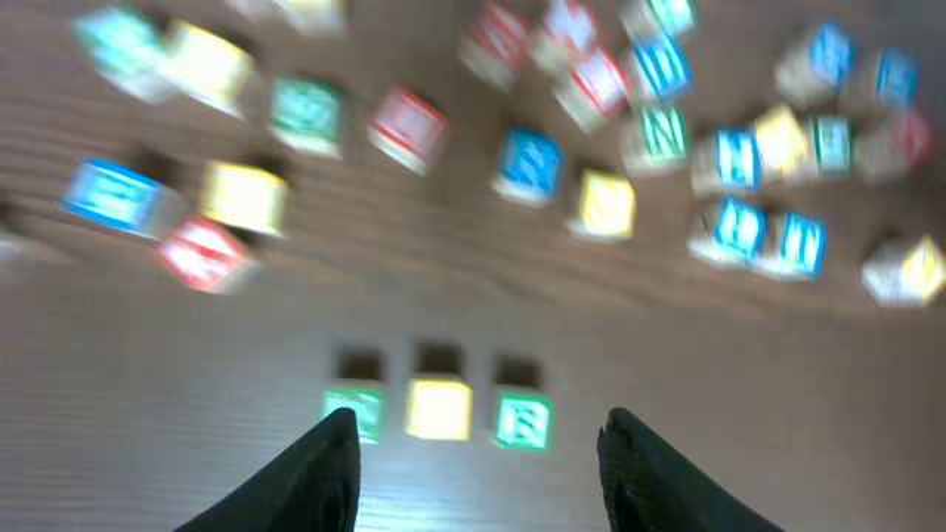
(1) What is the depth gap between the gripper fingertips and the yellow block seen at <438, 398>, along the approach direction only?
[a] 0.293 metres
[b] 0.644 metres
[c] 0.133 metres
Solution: c
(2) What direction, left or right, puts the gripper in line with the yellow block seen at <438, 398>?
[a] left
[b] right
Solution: a
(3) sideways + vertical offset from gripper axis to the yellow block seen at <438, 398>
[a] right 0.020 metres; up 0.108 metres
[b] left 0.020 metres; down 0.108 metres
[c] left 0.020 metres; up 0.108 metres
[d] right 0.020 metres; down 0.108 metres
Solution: b
